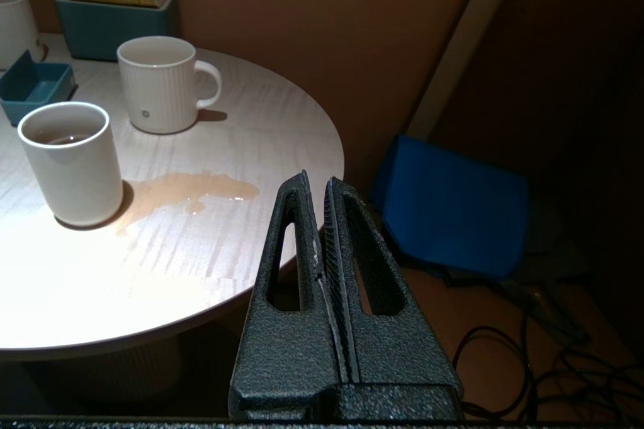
Does nudging the slimmer smooth white cup at [72, 165] on its left side, as the camera sees it, move it closer or farther, relative to the tea puddle at [187, 189]?
=> Closer.
When shrinking the frame from the left edge only, which survives the crop longest, the slimmer smooth white cup at [72, 165] or the tea puddle at [187, 189]?
=> The tea puddle.
Sweeping upward from the bottom border of the picture, would the tea puddle at [187, 189] be reached before the ribbed cup at [160, 82]?
=> Yes.
